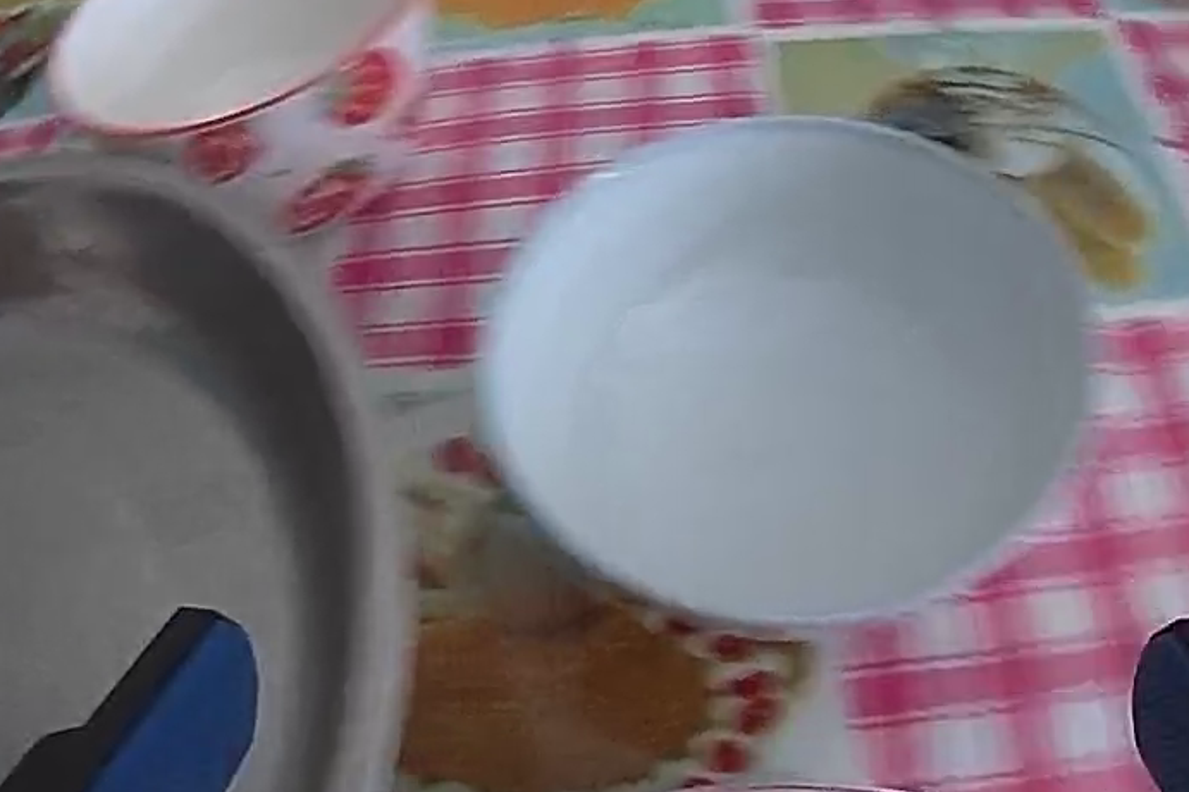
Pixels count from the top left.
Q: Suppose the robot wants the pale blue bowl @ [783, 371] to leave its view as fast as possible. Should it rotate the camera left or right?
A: left
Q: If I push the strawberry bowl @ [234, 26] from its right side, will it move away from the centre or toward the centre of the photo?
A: away from the centre
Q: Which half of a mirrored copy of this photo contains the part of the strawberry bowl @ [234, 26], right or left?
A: right
